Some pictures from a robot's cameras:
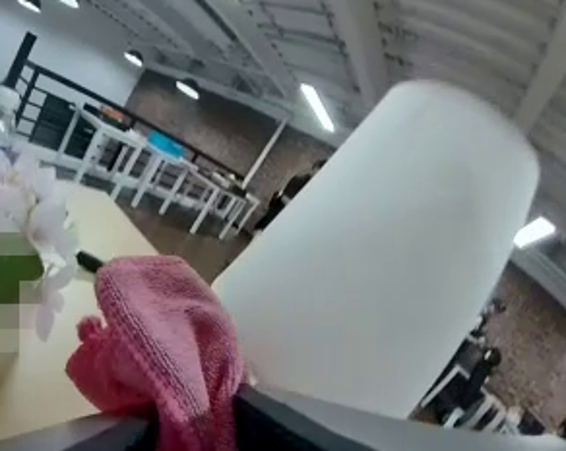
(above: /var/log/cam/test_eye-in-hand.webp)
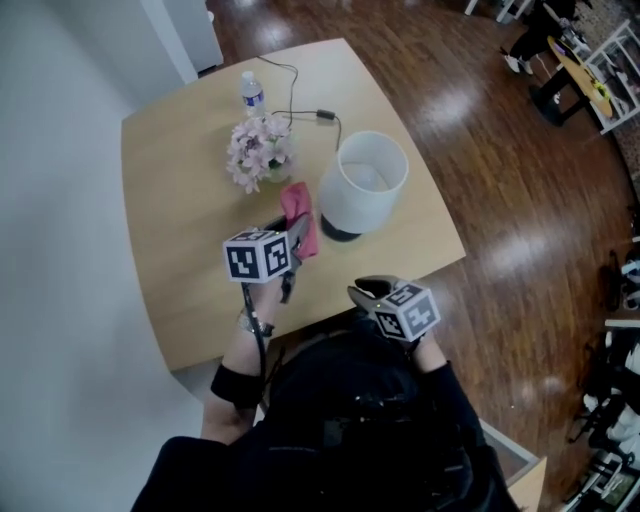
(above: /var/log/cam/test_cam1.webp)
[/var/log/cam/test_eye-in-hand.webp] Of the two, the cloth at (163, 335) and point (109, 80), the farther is point (109, 80).
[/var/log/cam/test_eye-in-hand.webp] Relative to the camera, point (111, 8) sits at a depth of 4.13 m.
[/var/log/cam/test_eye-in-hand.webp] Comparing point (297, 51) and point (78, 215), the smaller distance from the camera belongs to point (78, 215).
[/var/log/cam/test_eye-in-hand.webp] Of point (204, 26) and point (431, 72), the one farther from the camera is point (204, 26).
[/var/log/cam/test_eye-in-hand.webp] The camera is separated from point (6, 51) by 3.10 m.
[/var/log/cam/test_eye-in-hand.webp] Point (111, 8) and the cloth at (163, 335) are 6.50 m apart.
